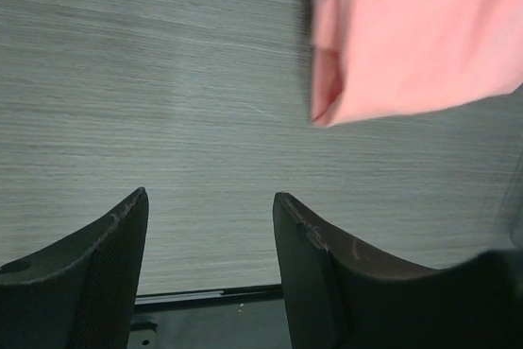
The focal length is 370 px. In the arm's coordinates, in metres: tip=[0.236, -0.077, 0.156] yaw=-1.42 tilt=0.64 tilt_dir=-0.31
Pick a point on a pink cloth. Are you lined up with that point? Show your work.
Pink cloth: at (419, 0)
Where the gripper would land, going straight down: (155, 119)
Gap right in the picture ≈ 0.212 m
Gap up in the picture ≈ 0.087 m
Picture right, in the arm's axes = (cos(yaw), sin(yaw)) = (cos(-1.42), sin(-1.42)) = (0.150, -0.989)
Picture up, in the arm's axes = (-sin(yaw), cos(yaw)) = (0.989, 0.150)
Move = gap right · picture right + gap up · picture up = 0.212 · (0.150, -0.989) + 0.087 · (0.989, 0.150) = (0.118, -0.197) m
New position = tip + move = (0.236, -0.077) + (0.118, -0.197) = (0.354, -0.274) m
Length of the move = √(0.118² + (-0.197)²) = 0.230 m
Lined up (within 0.02 m)? 0.230 ≥ 0.02, so no
